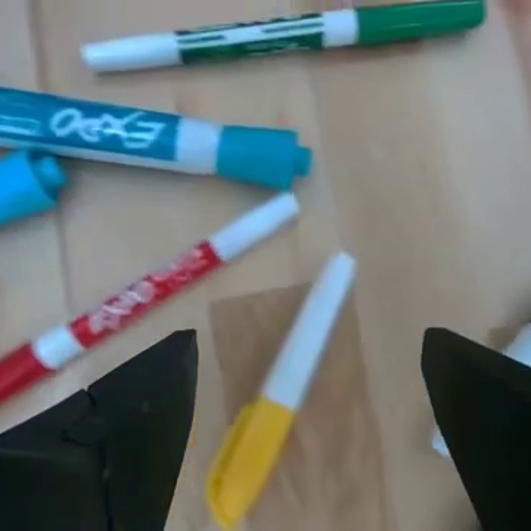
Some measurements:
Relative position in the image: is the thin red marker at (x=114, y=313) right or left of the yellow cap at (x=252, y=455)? left
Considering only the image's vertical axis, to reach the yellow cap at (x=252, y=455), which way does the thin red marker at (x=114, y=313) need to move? down
